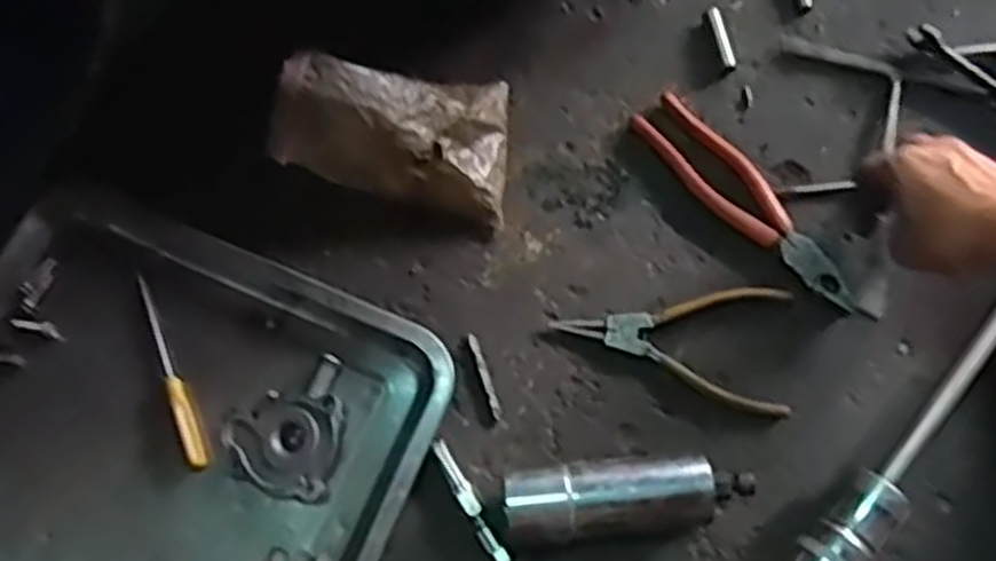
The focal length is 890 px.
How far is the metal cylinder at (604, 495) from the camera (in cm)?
57.9
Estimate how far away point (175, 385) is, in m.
0.611
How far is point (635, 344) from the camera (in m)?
0.619
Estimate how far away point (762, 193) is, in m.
0.634
